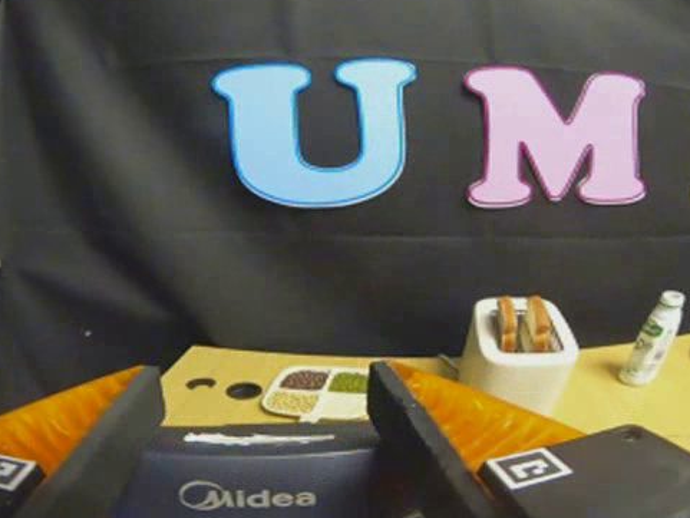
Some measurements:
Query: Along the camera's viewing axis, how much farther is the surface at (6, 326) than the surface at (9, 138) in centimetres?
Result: 11.4
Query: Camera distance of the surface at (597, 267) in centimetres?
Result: 76.6
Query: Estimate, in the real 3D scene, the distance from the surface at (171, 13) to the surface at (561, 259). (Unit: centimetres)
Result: 84.6
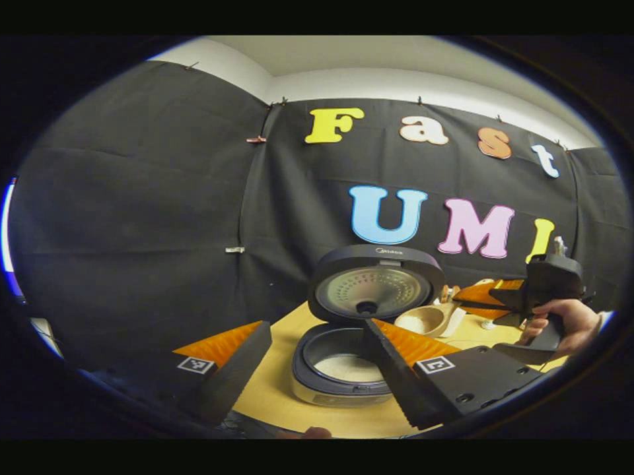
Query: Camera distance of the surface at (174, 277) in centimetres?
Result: 72.3
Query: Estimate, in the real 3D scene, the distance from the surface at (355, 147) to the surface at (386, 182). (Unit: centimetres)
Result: 23.1
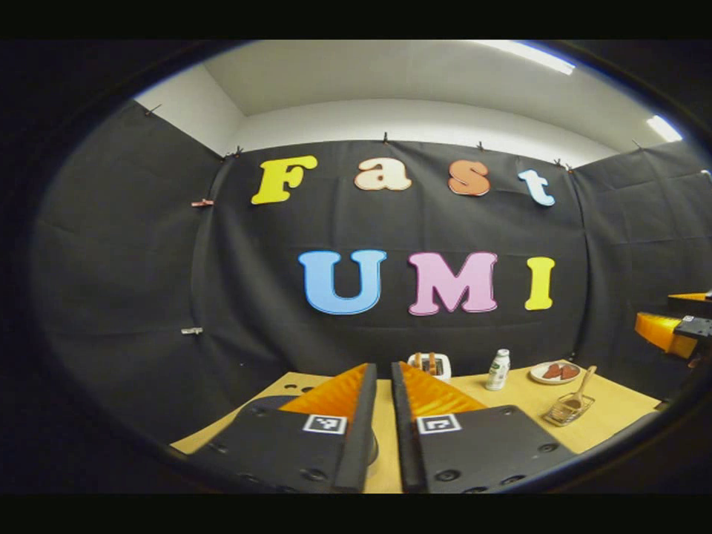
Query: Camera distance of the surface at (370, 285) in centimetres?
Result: 88.6
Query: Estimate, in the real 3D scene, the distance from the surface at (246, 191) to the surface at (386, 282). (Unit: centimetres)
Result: 76.8
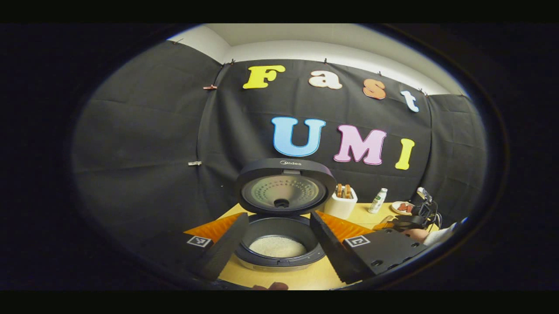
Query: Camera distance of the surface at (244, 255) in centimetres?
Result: 23.9
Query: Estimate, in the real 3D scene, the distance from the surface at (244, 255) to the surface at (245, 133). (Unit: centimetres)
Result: 78.2
